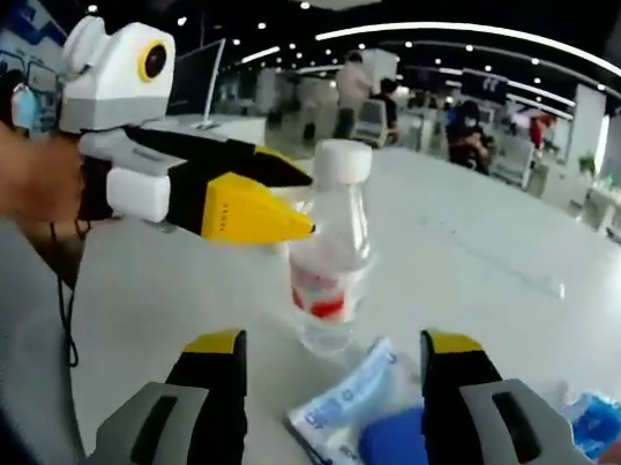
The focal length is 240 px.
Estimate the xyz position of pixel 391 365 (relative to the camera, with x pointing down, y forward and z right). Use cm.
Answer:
(10.8, 17.0, 6.3)

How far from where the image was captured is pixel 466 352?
0.072 metres

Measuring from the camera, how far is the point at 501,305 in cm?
23.3

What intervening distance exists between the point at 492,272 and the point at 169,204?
388mm

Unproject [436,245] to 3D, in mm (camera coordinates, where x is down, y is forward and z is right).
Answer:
(21, 354, 200)

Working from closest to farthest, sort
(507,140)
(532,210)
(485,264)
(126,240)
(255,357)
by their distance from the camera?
1. (255,357)
2. (485,264)
3. (126,240)
4. (532,210)
5. (507,140)

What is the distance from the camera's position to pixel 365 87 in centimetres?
265.4

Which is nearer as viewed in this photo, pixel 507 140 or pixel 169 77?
pixel 169 77

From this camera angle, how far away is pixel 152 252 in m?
0.325

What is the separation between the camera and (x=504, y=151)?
6.606 feet

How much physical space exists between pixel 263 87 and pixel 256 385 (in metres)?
5.379

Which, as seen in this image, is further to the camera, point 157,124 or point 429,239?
point 429,239

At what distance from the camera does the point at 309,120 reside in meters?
4.539

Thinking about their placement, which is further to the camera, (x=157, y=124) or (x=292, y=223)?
(x=157, y=124)

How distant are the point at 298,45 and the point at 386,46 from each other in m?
1.786

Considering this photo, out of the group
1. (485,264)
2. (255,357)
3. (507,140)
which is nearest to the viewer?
(255,357)

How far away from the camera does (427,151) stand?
10.508 ft

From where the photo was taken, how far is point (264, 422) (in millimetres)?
144

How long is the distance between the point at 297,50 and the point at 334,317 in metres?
5.462

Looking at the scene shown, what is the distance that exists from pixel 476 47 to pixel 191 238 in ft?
17.379

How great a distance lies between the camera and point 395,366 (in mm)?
169

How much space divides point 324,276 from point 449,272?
23.8 centimetres

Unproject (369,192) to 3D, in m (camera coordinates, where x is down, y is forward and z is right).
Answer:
(-0.091, 0.538, 0.134)
